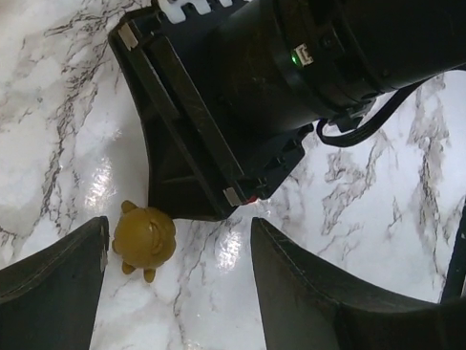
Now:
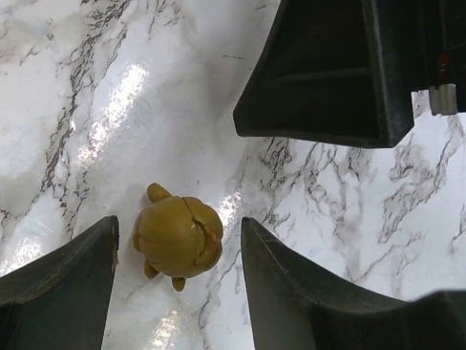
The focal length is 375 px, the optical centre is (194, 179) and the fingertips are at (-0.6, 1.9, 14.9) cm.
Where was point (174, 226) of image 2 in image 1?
[137, 228]
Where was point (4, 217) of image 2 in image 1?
[13, 238]
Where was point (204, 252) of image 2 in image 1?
[159, 245]
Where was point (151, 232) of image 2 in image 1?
[122, 236]
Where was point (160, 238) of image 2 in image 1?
[129, 239]
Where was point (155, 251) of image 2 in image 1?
[127, 249]
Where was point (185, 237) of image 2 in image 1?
[145, 235]
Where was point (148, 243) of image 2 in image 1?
[122, 244]
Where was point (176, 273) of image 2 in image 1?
[142, 265]
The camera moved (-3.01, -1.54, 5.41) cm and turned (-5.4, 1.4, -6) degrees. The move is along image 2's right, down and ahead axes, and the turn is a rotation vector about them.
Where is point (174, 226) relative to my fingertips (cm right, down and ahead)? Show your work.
Match in image 1: (137, 228)
Lens distortion: small
Without the rotation = (137, 228) rotated by (5.4, -1.4, 6) degrees = (125, 186)
Disparity in x = 125 - 174 = -49 px
Pixels from centre = 125 - 194 = -69 px
Depth = (focal length × move right - pixels from centre × move ahead) / disparity = (375 × (-3.01) - (-69) × 5.41) / (-49) = (-1128.75 - (-373.29)) / (-49) = -755.46 / (-49) = 15.4 cm
Right of the camera = (x - centre x) × depth / focal length = (174 - 194) × 15.4 / 375 = -0.8 cm
Down from the camera = (y - centre y) × depth / focal length = (226 - 179) × 15.4 / 375 = 1.9 cm
Offset = (right, down, depth) - fingertips = (-0.8, 1.9, 15.4) - (-0.6, 1.9, 14.9) = (-0.2, 0.0, 0.5) cm
Would closing now pinch that exact spot? yes
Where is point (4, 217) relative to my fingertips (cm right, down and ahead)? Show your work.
Match in image 1: (13, 238)
Lens distortion: small
Without the rotation = (13, 238) rotated by (5.4, -1.4, 6) degrees = (0, 183)
Disparity in y = 183 - 217 = -34 px
Pixels from centre = 183 - 179 = 4 px
Depth = (focal length × move down - pixels from centre × move ahead) / disparity = (375 × (-1.54) - 4 × 5.41) / (-34) = (-577.5 - 21.64) / (-34) = -599.14 / (-34) = 17.6 cm
Right of the camera = (x - centre x) × depth / focal length = (4 - 194) × 17.6 / 375 = -8.9 cm
Down from the camera = (y - centre y) × depth / focal length = (217 - 179) × 17.6 / 375 = 1.8 cm
Offset = (right, down, depth) - fingertips = (-8.9, 1.8, 17.6) - (-0.6, 1.9, 14.9) = (-8.3, -0.1, 2.7) cm
Would closing now pinch that exact spot? no
